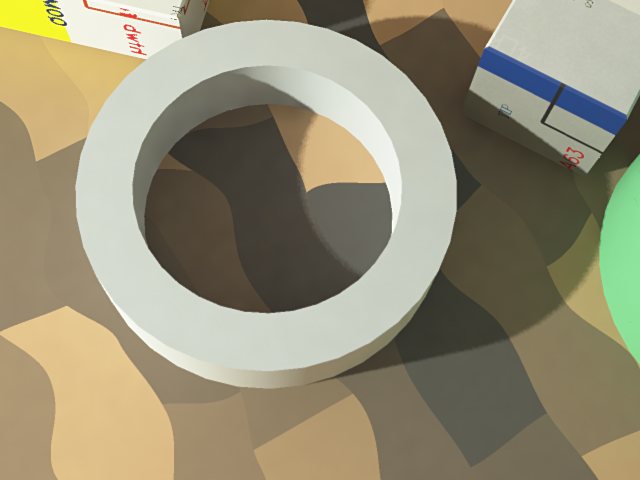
Relative to the camera, the spot at pixel (346, 171) sits at a depth of 29.4 cm.
Relative to the camera, the spot at pixel (98, 267) sits at a depth of 25.5 cm.
Relative to the camera, the spot at pixel (117, 211) sits at a depth of 26.1 cm.
